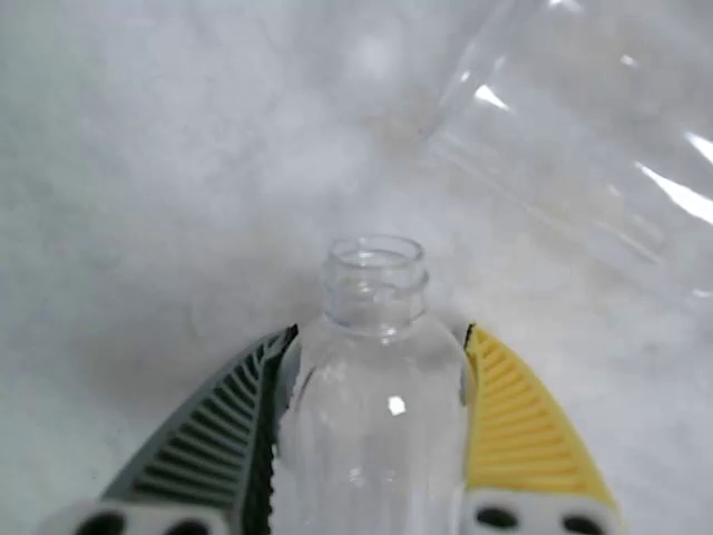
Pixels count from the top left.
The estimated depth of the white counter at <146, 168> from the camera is 12.3 cm.
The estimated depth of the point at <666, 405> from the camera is 13.9 cm.
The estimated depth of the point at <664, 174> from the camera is 11.9 cm.
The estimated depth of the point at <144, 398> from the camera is 14.4 cm.
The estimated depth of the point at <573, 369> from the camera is 13.8 cm.
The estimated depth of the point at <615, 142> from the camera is 11.8 cm.
